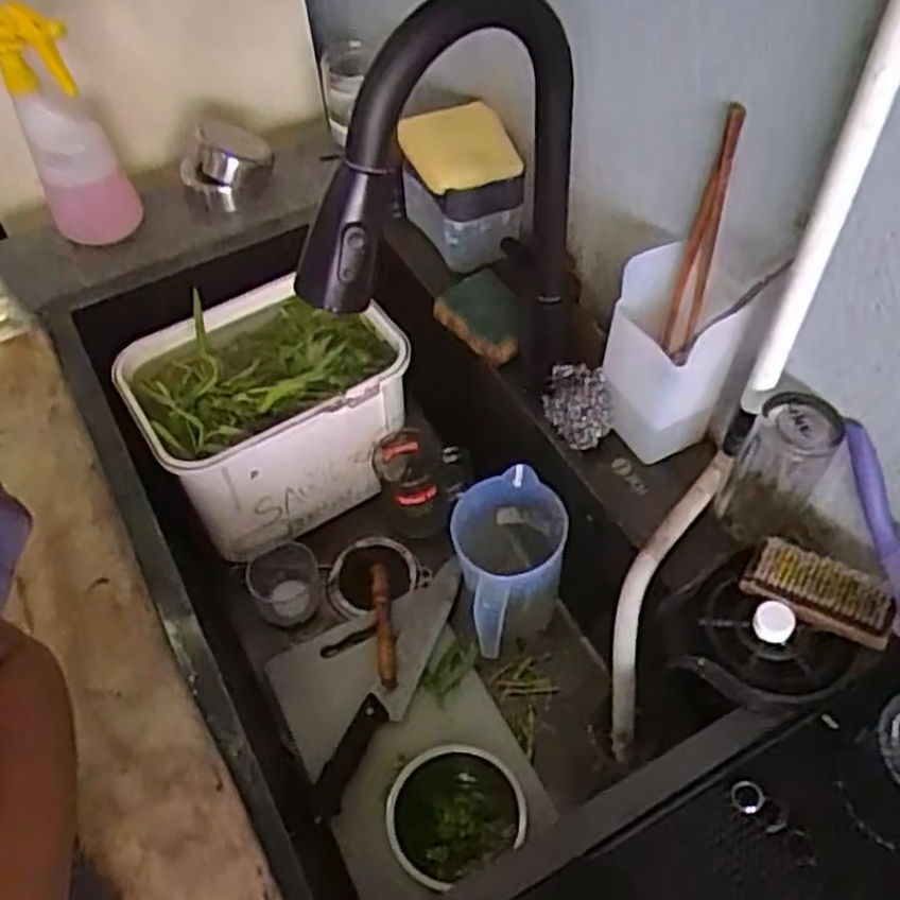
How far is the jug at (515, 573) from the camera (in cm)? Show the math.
Edges: (494, 476), (535, 635)
Actual size: about 16.5 cm
Apparent size = sqrt((535 - 494)^2 + (635 - 476)^2) = 164 px
Focal length: about 850 px
Distance = focal length * actual size / apparent size = 850 * 16.5 / 164 = 85.5 cm
